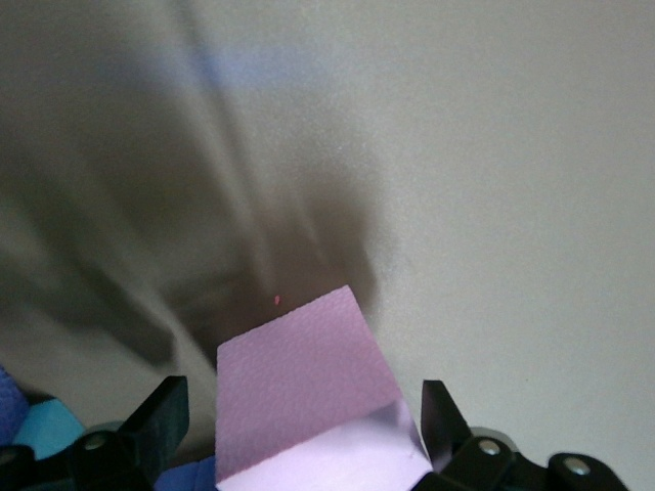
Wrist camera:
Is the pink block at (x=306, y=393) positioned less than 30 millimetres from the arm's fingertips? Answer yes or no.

no

